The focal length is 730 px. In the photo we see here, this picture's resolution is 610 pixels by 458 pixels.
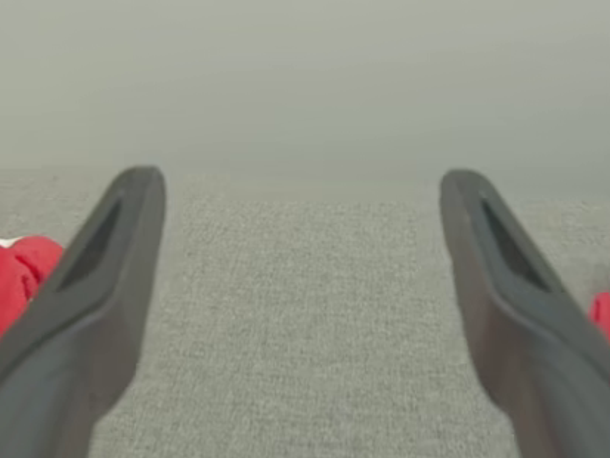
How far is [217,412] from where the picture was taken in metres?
0.269

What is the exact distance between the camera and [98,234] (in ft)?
0.307

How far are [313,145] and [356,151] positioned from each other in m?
0.044

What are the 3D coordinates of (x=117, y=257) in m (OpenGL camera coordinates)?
(-0.023, -0.004, -0.091)

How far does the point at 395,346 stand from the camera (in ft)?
0.969

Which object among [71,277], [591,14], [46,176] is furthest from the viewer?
[591,14]

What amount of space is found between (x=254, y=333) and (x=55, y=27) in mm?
515

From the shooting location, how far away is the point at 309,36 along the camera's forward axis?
26.28 inches

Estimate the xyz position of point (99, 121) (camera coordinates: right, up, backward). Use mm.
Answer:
(-214, 111, -750)

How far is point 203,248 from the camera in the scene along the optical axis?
36.3 cm

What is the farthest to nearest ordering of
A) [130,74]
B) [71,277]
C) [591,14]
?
1. [130,74]
2. [591,14]
3. [71,277]

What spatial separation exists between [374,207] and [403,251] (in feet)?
0.170

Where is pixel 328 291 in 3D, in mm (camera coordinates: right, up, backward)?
(11, -28, -329)

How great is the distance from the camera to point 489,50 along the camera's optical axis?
2.128 ft

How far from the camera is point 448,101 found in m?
0.682

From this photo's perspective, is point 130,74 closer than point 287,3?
No

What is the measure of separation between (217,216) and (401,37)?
1.113ft

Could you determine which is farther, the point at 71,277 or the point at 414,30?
the point at 414,30

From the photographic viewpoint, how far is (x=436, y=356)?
29.0 centimetres

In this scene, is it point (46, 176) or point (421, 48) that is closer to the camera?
point (46, 176)

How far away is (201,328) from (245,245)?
0.222ft

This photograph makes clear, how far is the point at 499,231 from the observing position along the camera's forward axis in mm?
91

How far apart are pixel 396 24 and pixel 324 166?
0.547 ft
